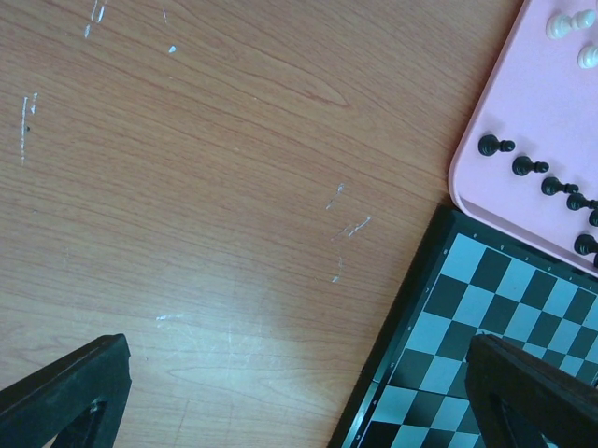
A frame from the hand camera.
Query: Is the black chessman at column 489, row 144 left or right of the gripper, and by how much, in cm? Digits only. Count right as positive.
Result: 14.0
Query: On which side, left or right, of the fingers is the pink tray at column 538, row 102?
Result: right
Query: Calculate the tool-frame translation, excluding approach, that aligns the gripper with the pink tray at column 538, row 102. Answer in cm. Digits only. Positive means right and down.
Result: (18.5, -4.1)
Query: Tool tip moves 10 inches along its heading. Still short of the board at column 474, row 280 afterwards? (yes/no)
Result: No
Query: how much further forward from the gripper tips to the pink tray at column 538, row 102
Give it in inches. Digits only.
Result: 8.8
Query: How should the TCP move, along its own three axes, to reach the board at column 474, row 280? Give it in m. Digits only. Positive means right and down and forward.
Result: (0.138, 0.087, 0.169)
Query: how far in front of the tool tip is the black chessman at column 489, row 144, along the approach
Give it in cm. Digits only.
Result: 19.6
